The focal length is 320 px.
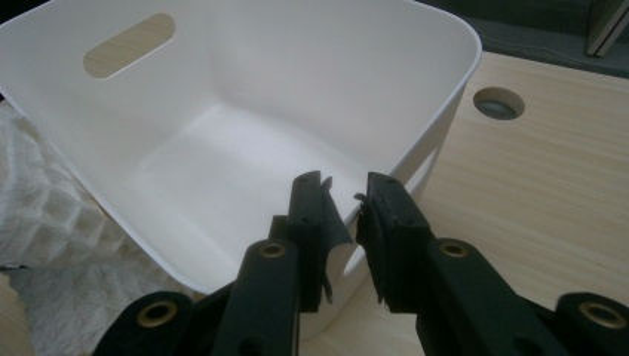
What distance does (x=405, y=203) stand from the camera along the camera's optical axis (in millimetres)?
81

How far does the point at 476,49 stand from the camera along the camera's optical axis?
16.6 centimetres

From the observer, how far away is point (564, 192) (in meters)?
0.269

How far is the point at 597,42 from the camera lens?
1250 mm

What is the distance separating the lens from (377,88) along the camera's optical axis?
24.3 centimetres

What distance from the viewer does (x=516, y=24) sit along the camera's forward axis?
1448mm

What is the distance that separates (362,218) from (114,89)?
10.83 inches

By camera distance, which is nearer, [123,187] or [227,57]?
[123,187]

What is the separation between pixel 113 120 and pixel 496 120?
14.19 inches

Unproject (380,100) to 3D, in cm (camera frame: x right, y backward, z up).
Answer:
(5.1, -24.7, 6.0)

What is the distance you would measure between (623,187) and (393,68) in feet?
0.730

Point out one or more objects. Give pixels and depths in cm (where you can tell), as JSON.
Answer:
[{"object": "cloth", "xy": [43, 215]}, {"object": "empty basket", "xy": [221, 149], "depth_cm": 31.4}]

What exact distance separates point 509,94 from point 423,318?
0.348 m

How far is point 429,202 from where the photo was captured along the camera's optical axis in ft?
0.892

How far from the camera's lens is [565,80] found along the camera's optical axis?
0.341m

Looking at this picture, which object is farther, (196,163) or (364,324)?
(196,163)

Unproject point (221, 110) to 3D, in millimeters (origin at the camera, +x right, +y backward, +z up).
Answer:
(-97, -341, 71)

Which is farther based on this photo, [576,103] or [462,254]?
[576,103]
